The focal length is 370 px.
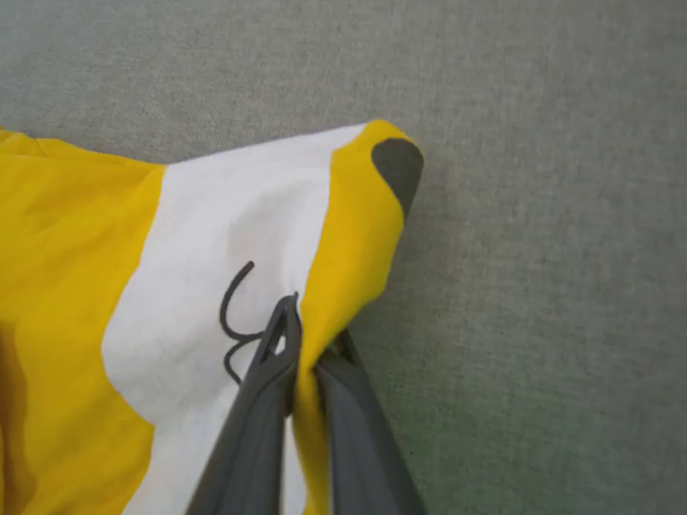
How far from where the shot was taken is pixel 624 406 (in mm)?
116

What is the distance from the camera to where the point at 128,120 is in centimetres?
18.2

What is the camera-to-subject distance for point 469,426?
0.121m

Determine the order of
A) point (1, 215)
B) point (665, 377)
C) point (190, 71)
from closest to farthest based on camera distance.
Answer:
1. point (665, 377)
2. point (1, 215)
3. point (190, 71)

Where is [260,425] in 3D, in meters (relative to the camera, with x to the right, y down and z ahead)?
(-0.014, 0.029, 0.062)

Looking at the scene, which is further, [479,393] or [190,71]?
[190,71]

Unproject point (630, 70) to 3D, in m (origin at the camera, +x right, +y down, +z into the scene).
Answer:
(0.111, -0.073, 0.148)

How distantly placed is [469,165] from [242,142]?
97 millimetres

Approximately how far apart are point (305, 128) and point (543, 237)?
10.3 centimetres

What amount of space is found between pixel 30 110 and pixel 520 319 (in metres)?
0.282

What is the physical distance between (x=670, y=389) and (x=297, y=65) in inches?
7.44

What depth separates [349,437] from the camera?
0.061 meters

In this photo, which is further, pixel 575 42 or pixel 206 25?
pixel 206 25

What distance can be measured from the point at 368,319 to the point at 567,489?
7.8 cm

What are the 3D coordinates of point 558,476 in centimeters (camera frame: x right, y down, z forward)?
(6.5, 6.7, 11.5)

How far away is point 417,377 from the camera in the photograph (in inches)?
4.97

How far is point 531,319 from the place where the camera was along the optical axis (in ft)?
0.413

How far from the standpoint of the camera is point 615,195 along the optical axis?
0.435ft

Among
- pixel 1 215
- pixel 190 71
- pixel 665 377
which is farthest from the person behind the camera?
pixel 190 71

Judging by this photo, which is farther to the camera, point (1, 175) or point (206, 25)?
point (206, 25)

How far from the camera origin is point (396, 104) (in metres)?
0.158

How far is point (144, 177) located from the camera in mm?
155

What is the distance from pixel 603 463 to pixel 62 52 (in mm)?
345
